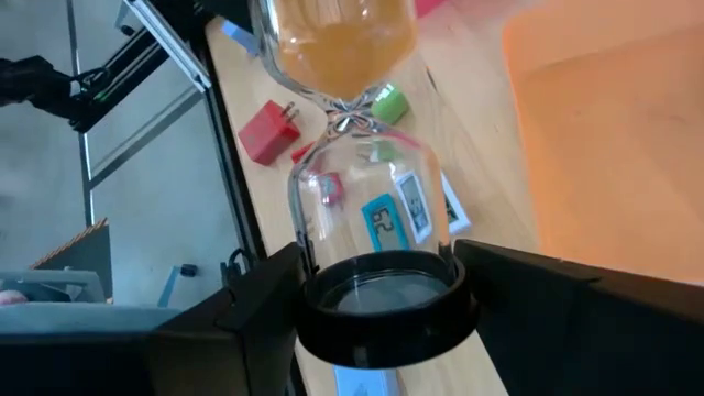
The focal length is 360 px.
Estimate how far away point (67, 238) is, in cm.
203.7
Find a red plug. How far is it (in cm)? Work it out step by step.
Pixel: (270, 132)
Opposite edges: (247, 153), (290, 112)
Size in pixels = sqrt((290 - 247)^2 + (153 - 112)^2) = 59 px
Physical size ≈ 6.5 cm
Depth = focal length * physical size / size in pixels = 360 * 6.5 / 59 = 39.7 cm
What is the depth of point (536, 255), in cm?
8.3
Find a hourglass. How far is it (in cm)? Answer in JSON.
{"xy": [387, 309], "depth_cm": 7.6}
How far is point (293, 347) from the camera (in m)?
0.089
